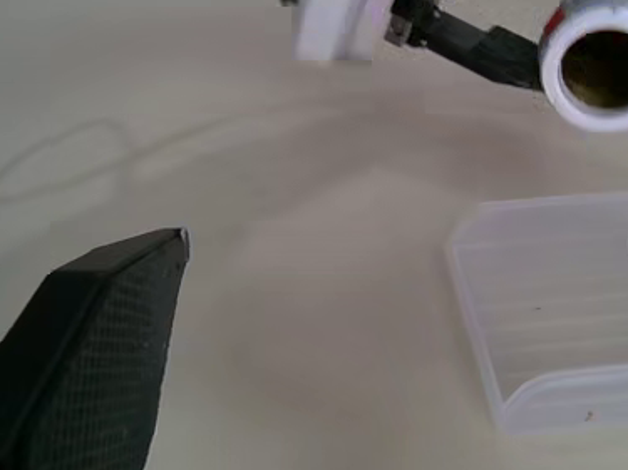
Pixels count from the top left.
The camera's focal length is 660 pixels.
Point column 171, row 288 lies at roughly 9.7 centimeters from the camera.
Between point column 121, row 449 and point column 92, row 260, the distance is 2.2 centimeters.
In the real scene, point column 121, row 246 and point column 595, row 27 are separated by 20.8 centimeters, point to point.
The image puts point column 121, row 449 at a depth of 7.8 centimeters.
